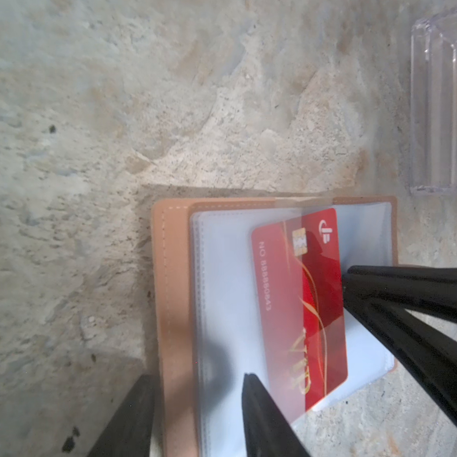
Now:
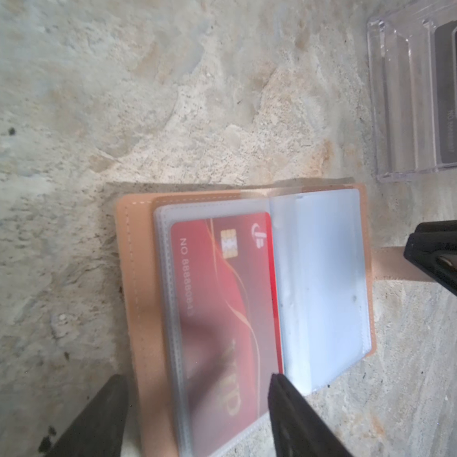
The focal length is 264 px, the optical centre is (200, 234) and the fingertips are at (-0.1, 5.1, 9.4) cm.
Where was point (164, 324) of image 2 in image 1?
[194, 331]
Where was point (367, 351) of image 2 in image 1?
[389, 369]
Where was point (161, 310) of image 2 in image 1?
[192, 318]
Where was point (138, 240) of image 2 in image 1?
[173, 246]
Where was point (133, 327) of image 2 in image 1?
[162, 333]
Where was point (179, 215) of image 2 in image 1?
[216, 222]
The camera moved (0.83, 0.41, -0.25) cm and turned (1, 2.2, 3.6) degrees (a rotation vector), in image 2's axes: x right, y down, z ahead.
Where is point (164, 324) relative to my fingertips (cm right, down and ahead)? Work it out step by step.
Match in image 1: (194, 331)
Lens distortion: small
Corrected for the turn = (194, 331) rotated by (-1, -2.2, -3.6) degrees = (190, 337)
Disparity in x = 190 - 164 = 26 px
Pixels from centre = 190 - 200 = -10 px
Depth = (focal length · move right - pixels from centre · move ahead) / disparity = (264 · 0.83 - (-10) · (-0.25)) / 26 = (219.12 - 2.5) / 26 = 216.62 / 26 = 8.3 cm
Right of the camera = (x - centre x) · depth / focal length = (164 - 200) · 8.3 / 264 = -1.1 cm
Down from the camera = (y - centre y) · depth / focal length = (324 - 234) · 8.3 / 264 = 2.8 cm
From the fingertips = (right, down, depth) - fingertips = (-1.1, 2.8, 8.3) - (-0.1, 5.1, 9.4) = (-1.0, -2.3, -1.1) cm
Would closing now pinch that exact spot? no
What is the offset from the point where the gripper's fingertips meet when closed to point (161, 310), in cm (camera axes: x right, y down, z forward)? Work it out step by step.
Match in image 1: (192, 318)
Lens distortion: small
Corrected for the turn = (192, 318) rotated by (-1, -2.2, -3.6) degrees = (187, 324)
Disparity in x = 187 - 161 = 26 px
Pixels from centre = 187 - 200 = -13 px
Depth = (focal length · move right - pixels from centre · move ahead) / disparity = (264 · 0.83 - (-13) · (-0.25)) / 26 = (219.12 - 3.25) / 26 = 215.87 / 26 = 8.3 cm
Right of the camera ≈ -1.2 cm
Down from the camera ≈ 2.2 cm
From the fingertips = (right, down, depth) - fingertips = (-1.2, 2.2, 8.3) - (-0.1, 5.1, 9.4) = (-1.1, -2.9, -1.1) cm
Would closing now pinch that exact spot? no
